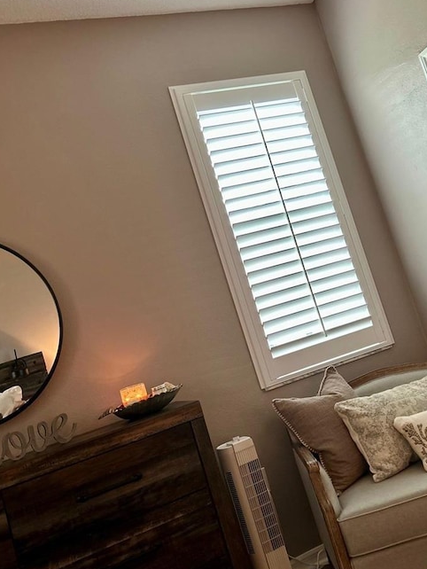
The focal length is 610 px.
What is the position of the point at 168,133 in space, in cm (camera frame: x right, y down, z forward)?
(-24, -81, 330)

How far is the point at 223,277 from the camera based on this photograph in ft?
10.6

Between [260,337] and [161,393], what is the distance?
73 centimetres

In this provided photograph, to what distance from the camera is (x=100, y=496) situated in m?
2.38

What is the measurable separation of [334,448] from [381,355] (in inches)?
34.0

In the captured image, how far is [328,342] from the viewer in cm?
326

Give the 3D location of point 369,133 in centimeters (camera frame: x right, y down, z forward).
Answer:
(89, -86, 349)

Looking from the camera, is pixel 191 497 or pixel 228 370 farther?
pixel 228 370

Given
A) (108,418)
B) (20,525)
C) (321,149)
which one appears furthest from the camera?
(321,149)

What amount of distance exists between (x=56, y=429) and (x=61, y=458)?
6.6 inches

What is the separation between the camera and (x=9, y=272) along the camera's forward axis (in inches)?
114

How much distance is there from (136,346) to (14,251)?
734 mm

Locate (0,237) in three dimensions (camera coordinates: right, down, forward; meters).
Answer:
(-1.01, -0.22, 2.95)

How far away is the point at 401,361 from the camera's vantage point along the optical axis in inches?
133

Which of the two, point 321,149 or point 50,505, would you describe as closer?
point 50,505

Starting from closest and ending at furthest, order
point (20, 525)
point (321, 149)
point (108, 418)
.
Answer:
point (20, 525) < point (108, 418) < point (321, 149)

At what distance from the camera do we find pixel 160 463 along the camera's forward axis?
8.10 feet

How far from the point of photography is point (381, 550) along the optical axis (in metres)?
2.25

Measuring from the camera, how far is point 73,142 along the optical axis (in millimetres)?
3150

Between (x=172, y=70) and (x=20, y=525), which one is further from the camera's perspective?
(x=172, y=70)

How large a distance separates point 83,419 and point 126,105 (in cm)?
163

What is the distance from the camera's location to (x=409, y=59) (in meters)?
3.01

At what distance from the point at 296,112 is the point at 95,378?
1856mm
